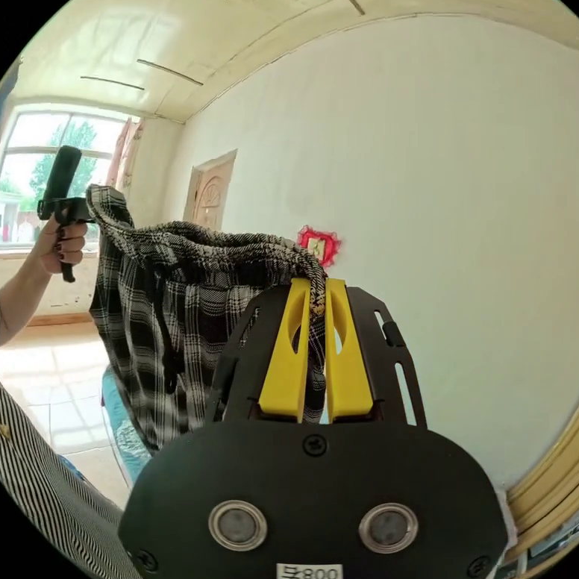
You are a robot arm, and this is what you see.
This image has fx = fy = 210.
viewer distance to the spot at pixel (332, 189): 102.9 cm
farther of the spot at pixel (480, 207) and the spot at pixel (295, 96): the spot at pixel (295, 96)
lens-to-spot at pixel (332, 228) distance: 104.5 cm
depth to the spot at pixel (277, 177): 130.9 cm
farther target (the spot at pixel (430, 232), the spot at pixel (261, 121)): the spot at pixel (261, 121)
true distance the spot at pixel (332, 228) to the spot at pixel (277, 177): 60.1 cm
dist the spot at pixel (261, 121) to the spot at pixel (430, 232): 160.9 cm
